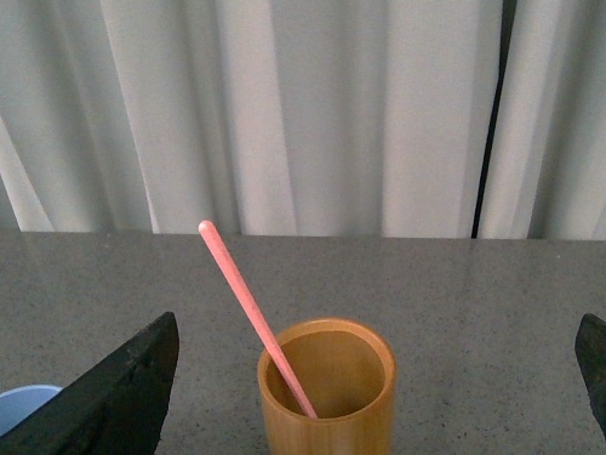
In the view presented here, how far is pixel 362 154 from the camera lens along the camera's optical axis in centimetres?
61.5

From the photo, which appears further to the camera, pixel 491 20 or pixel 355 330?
pixel 491 20

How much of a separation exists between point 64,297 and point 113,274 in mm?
57

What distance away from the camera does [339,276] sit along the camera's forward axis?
0.571m

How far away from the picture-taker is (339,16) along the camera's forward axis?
0.514m

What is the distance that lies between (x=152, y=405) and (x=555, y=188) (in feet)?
2.125

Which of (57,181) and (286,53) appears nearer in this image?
(286,53)

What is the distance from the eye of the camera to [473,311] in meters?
0.506

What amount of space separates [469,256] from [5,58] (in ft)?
1.921

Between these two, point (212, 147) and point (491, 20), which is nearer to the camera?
point (491, 20)

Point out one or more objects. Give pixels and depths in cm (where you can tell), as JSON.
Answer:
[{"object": "curtain", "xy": [492, 80], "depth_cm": 53.1}, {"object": "holder", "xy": [326, 419]}]

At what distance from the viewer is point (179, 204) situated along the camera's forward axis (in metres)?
0.649

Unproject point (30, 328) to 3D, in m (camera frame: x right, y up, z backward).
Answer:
(-0.285, -0.105, -0.520)

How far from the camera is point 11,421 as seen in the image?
299 mm

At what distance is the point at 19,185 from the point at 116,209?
0.414 ft

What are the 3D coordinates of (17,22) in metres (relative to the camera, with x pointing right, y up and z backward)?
(-0.312, 0.224, -0.536)

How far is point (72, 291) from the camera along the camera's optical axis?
569 millimetres

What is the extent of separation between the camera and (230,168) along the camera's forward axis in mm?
649
